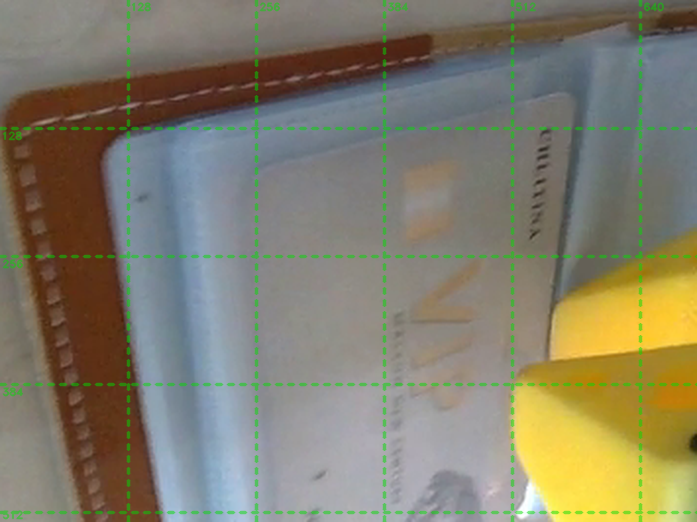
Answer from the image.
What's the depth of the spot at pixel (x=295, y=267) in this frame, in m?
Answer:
0.104 meters
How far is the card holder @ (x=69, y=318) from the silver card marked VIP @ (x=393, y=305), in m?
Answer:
0.047 meters
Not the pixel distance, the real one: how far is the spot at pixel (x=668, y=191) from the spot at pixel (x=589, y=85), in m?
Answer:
0.034 meters
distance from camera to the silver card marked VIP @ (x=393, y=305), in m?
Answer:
0.117 meters
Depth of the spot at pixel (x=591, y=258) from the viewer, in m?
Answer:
0.140 meters
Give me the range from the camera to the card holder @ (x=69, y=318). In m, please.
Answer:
0.096 meters
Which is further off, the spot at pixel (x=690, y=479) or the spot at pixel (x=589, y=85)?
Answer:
the spot at pixel (x=589, y=85)
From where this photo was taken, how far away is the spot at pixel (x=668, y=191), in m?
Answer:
0.146 meters
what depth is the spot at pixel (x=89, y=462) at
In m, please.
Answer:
0.107 meters
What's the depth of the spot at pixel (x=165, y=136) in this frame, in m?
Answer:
0.092 meters
